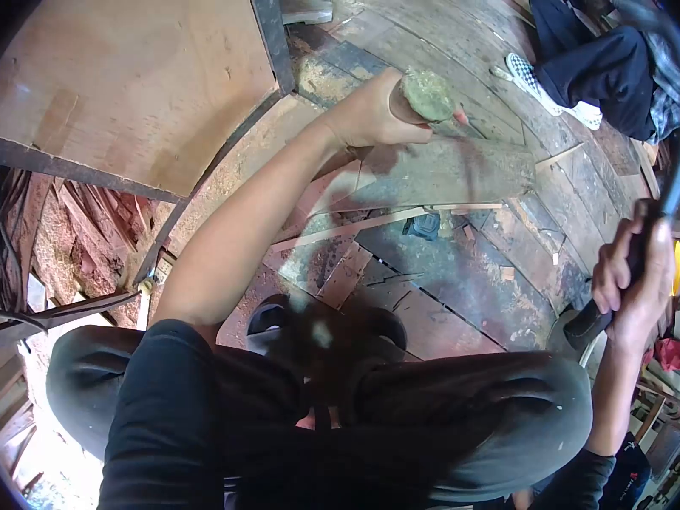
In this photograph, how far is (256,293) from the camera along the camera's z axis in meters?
0.537

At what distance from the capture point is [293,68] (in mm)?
507

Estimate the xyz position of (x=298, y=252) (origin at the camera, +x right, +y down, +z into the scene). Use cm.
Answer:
(-8.4, -0.5, 53.4)

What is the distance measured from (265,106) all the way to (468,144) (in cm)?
42.2

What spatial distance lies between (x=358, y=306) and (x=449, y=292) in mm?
216

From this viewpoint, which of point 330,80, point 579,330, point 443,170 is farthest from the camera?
point 330,80

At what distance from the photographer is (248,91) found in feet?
1.243

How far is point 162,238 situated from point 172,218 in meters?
0.049

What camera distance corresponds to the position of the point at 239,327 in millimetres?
538

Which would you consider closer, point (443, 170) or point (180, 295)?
point (180, 295)

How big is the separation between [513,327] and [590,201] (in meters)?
0.565

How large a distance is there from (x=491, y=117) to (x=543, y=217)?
31.9 cm

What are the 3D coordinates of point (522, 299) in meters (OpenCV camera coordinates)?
(0.499, 0.120, 0.580)

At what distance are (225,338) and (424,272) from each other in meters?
0.476

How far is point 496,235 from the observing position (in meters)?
0.562

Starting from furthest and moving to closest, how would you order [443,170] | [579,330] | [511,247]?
[511,247]
[443,170]
[579,330]

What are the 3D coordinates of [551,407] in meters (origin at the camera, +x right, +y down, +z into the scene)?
(0.160, 0.116, 0.123)

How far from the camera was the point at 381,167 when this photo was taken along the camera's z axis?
45.2 cm

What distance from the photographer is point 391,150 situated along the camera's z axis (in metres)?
0.452

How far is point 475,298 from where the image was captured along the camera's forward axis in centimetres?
57.2

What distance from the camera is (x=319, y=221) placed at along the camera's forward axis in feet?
1.745

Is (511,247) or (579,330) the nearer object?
(579,330)
